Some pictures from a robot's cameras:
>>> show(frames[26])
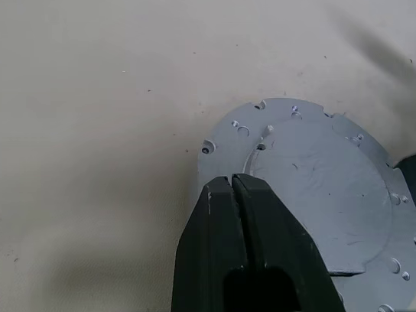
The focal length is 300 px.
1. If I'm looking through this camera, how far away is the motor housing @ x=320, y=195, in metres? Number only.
0.120
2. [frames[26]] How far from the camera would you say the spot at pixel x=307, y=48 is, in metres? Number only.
0.213
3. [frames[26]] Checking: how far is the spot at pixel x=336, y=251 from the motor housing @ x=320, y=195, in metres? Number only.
0.021
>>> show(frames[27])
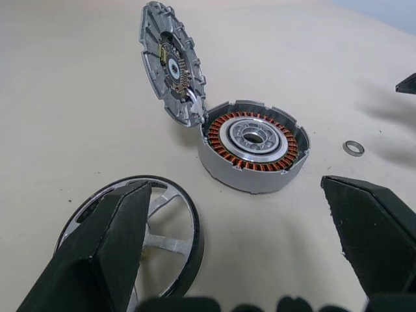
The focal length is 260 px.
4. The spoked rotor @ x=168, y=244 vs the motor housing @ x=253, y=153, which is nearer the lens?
spoked rotor
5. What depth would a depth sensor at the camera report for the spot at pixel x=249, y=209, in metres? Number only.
0.192
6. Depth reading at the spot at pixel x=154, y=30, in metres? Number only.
0.164
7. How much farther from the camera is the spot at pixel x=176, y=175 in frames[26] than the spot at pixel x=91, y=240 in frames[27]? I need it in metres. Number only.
0.079
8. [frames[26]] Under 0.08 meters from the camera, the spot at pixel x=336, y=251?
No.
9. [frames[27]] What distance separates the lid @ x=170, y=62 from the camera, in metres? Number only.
0.186
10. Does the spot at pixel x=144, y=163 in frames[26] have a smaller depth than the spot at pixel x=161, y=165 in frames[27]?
Yes.
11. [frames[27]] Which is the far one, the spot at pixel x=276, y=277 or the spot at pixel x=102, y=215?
spot at pixel x=276, y=277
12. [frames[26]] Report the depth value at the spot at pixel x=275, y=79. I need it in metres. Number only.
0.188
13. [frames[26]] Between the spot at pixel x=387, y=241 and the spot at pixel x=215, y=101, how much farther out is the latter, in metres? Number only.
0.048
